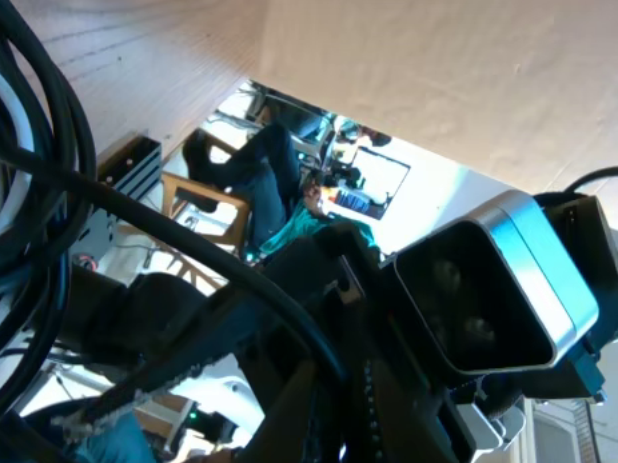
Q1. Give an estimate of the distance between the surface at 469,327 and the surface at 427,140. (in millimetres) Digits only.
A1. 729

Q2. Give an estimate of the distance between the surface at 411,76 and the surface at 274,299. (in millimetres) Digits only.
A2. 716

Q3. Give an estimate of the distance between the surface at 110,368 and the surface at 264,318. (in millimetres) Digits only.
A3. 266

Q4. What depth would a depth sensor at the camera report for the surface at 110,368 (millimetres)? Digits only.
A4. 338

Q5. depth from camera for the surface at 131,342
(in millimetres) Digits only.
A5. 336

